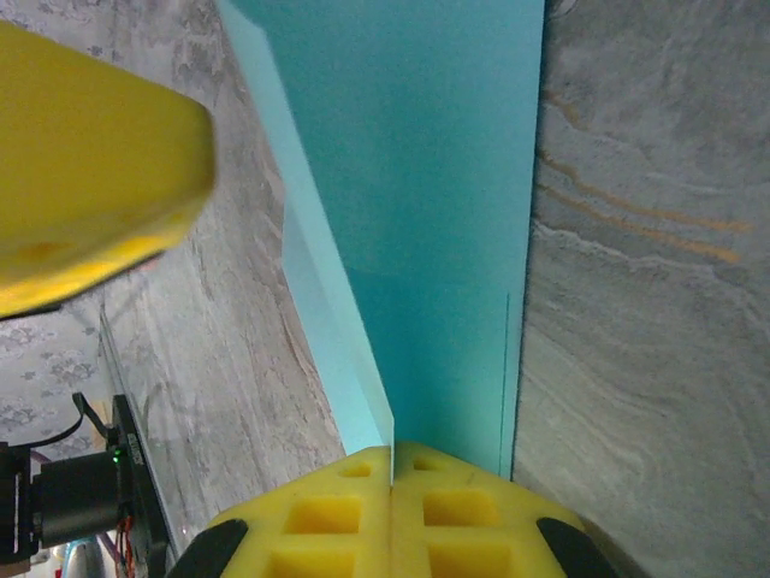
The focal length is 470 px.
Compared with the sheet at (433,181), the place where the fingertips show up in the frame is lower.
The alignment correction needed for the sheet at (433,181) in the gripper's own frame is 0.3 inches to the right and 2.1 inches up.
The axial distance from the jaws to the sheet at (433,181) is 0.5 inches.
